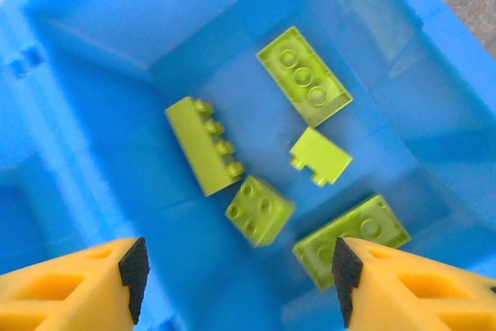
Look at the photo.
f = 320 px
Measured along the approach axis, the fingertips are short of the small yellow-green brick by nine centimetres.
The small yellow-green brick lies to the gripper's right.
